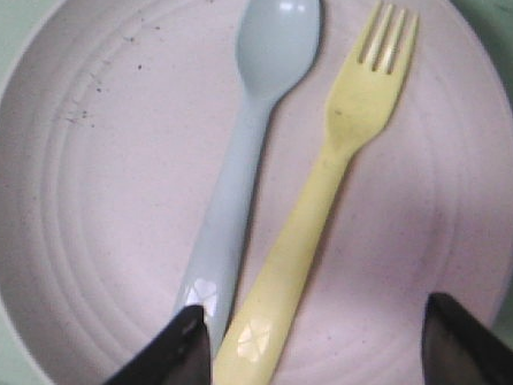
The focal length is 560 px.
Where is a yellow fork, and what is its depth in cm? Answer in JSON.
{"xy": [366, 91], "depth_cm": 22.1}
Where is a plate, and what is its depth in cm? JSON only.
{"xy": [113, 121], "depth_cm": 23.5}
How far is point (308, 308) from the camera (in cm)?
22.0
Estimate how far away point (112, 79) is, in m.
0.24
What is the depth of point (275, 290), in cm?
21.8
